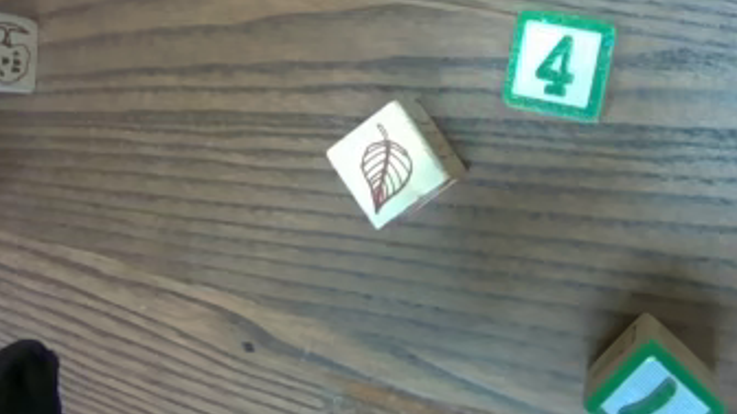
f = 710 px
### In a pixel editor, which arrow, left or right, would you hold to drag a marker placed on the brown leaf drawing over to the green-edged wooden cube at pixel [654, 408]?
right

### Sweeping across the picture rightward, which of the brown leaf drawing or the green-edged wooden cube at pixel [654, 408] gets touched first?
the brown leaf drawing

### If the robot must leave behind whichever item appears nearer the top of the photo, which of the brown leaf drawing or the green-edged wooden cube at pixel [654, 408] does it take?
the green-edged wooden cube

